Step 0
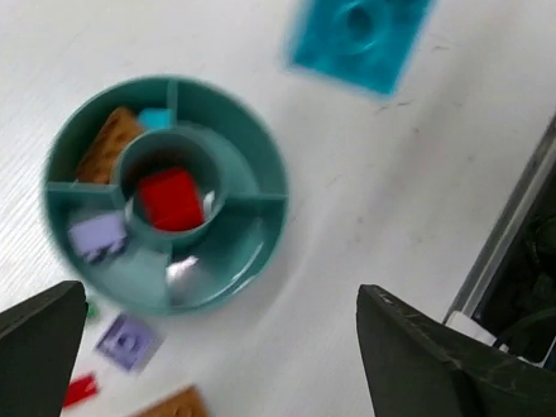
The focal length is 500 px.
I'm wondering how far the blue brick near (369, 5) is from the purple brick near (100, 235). 0.239 m.
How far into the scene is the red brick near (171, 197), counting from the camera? 0.309 m.
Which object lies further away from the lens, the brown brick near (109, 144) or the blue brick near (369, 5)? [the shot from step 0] The brown brick.
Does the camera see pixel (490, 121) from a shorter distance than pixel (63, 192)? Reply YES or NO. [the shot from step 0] NO.
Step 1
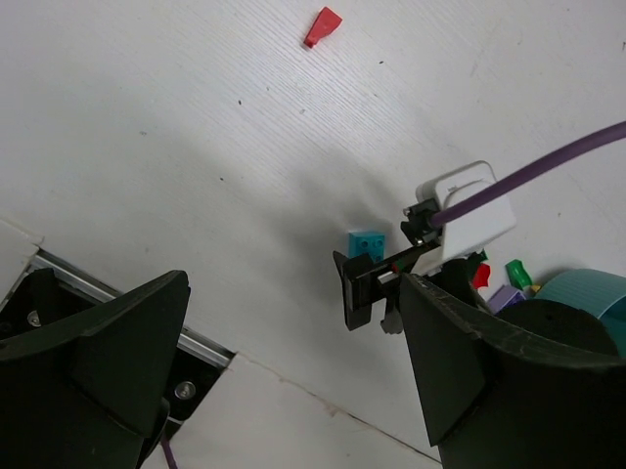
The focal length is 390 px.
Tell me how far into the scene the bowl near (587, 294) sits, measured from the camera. 0.409 m.
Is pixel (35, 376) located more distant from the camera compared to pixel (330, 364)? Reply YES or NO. NO.
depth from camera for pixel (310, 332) 0.415 m.
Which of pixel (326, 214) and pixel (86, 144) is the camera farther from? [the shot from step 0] Pixel (326, 214).
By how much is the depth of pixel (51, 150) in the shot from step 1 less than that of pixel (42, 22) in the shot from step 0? 0.074 m.
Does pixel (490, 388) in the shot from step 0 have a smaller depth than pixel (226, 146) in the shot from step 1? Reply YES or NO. YES.
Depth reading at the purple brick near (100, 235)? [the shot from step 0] 0.313 m.
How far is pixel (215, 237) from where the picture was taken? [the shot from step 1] 0.368 m.
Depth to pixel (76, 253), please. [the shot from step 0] 0.305 m.
